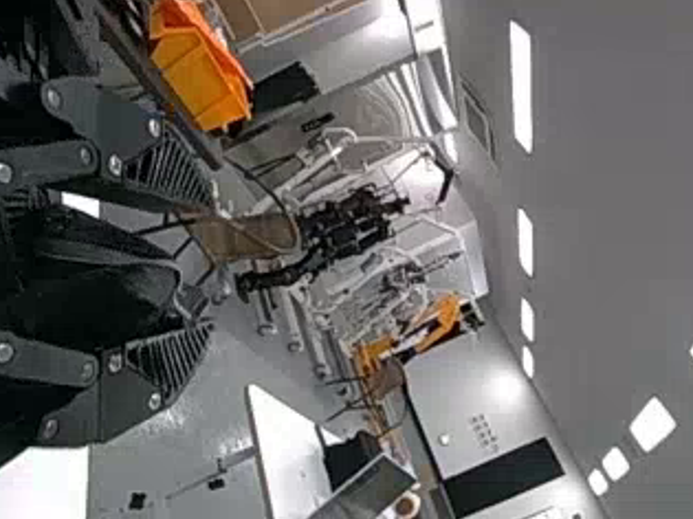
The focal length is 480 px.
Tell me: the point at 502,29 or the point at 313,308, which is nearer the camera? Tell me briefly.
The point at 502,29.
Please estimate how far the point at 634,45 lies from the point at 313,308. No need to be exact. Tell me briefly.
Just about 3.7 m.
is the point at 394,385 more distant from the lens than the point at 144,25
Yes.
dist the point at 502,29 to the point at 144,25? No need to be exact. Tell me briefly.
It comes to 3.5 m.
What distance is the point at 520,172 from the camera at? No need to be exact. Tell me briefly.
Roughly 5.0 m.
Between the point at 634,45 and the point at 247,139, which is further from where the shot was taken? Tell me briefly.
The point at 247,139 is more distant.
